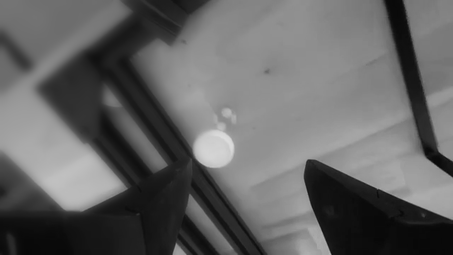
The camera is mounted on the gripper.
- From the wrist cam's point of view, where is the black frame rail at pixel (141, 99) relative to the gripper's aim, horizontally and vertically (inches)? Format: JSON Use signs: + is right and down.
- {"right_in": -3.2, "down_in": -0.6}
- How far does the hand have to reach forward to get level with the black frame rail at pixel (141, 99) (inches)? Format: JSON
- {"answer_in": 3.6}
